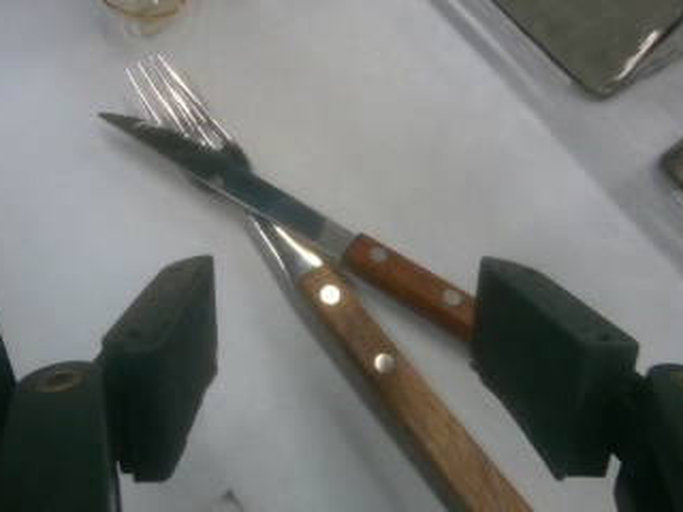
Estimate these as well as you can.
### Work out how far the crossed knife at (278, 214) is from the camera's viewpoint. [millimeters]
It's 161mm away.

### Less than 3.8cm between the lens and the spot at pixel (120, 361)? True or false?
false

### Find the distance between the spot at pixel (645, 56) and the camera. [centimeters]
Somewhere near 18.2cm.

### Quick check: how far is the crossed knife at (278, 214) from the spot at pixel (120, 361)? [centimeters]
Just about 10.1cm.

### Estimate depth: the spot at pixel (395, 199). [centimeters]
It's roughly 17.8cm from the lens.

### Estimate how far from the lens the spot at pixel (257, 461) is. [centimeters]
The depth is 14.0cm.

